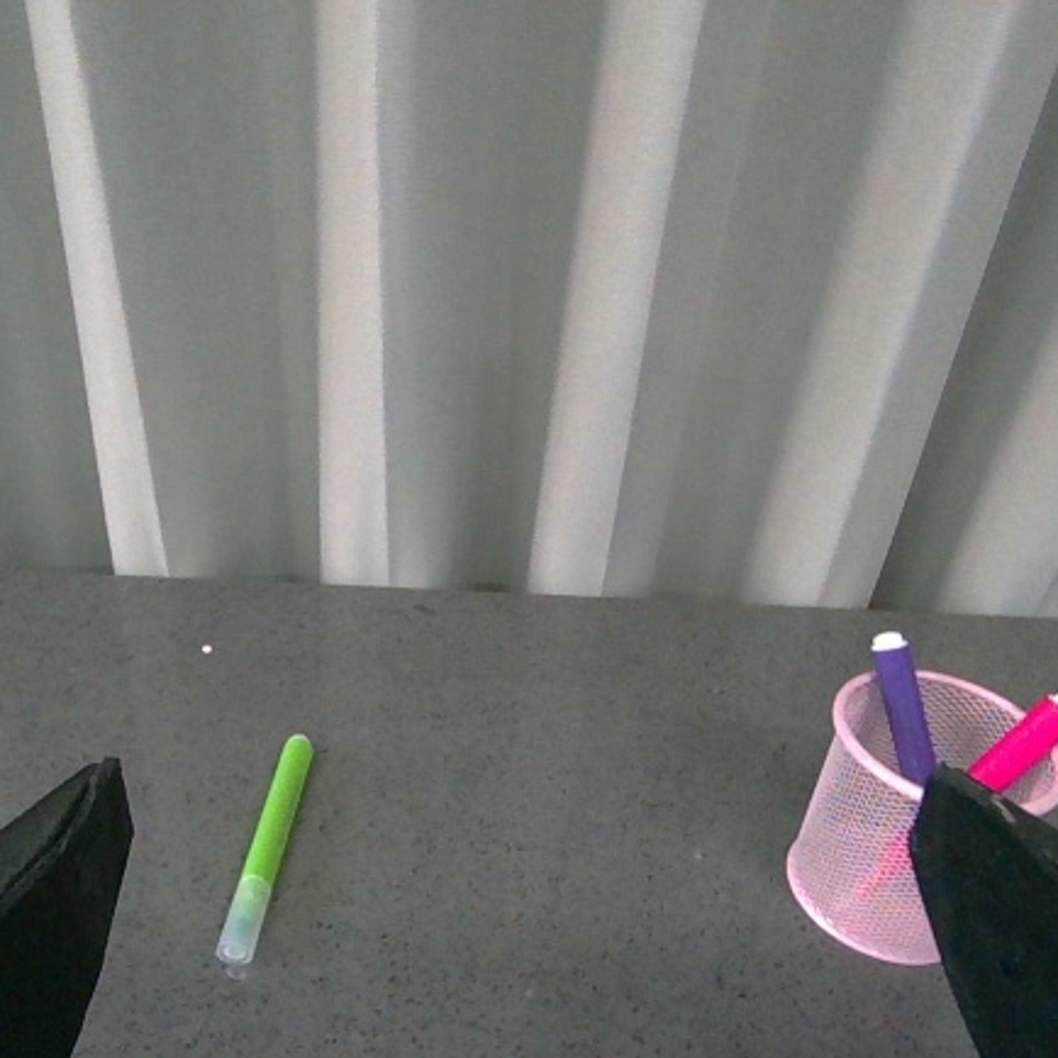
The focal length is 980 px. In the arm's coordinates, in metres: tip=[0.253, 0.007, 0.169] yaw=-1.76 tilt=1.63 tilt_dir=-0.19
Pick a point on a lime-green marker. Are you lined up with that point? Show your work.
Lime-green marker: at (266, 849)
Where the gripper would land if it went straight down: below the image
Error right in the image ≈ -0.072 m
Error up in the image ≈ 0.261 m
Image right, in the arm's axes = (cos(yaw), sin(yaw)) = (cos(-1.76), sin(-1.76)) = (-0.188, -0.982)
Image up, in the arm's axes = (-sin(yaw), cos(yaw)) = (0.982, -0.188)
Move = error right × image right + error up × image up = -0.072 × (-0.188, -0.982) + 0.261 × (0.982, -0.188) = (0.270, 0.022) m
Target = tip + move = (0.253, 0.007) + (0.270, 0.022) = (0.523, 0.029) m
Distance to move = √(0.270² + 0.022²) = 0.271 m
Lined up (within 0.02 m)? 0.271 ≥ 0.02, so no
